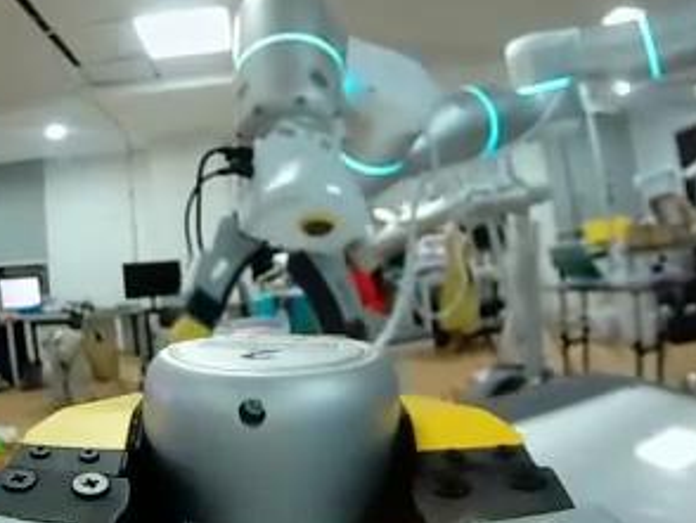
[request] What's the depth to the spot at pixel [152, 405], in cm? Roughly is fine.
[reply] 8
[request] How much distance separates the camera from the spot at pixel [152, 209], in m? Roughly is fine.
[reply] 4.58
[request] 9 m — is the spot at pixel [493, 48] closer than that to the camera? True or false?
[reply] True
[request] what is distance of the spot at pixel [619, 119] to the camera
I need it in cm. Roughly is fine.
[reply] 497
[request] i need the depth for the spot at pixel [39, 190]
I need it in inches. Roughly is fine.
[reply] 169
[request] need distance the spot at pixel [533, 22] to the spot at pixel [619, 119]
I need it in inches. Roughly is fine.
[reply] 87
